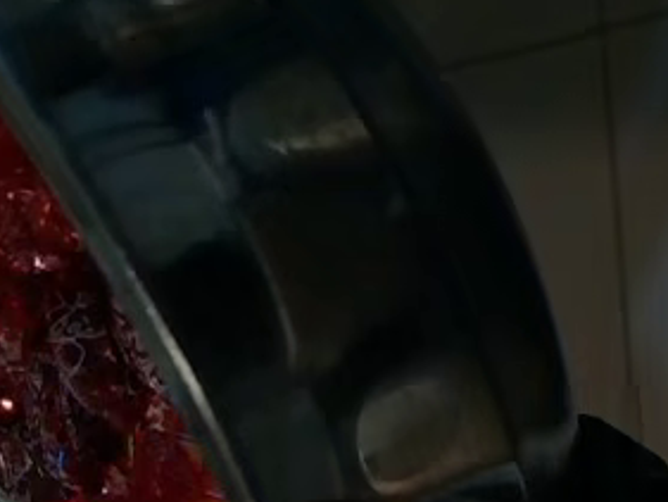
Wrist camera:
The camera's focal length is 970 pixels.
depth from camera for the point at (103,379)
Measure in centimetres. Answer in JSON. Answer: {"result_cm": 14.9}
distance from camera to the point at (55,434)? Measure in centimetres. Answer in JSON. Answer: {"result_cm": 15.6}
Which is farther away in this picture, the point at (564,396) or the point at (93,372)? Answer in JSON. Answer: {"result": "point at (93,372)"}
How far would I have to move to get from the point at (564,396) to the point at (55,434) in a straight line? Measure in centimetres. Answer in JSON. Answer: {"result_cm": 9.9}
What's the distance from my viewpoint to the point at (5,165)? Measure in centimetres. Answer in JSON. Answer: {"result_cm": 15.1}
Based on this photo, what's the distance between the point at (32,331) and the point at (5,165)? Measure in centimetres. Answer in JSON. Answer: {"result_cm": 2.5}
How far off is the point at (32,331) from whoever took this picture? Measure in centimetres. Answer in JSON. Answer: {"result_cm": 15.2}
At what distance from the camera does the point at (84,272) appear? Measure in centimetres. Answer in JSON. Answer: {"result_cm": 14.4}
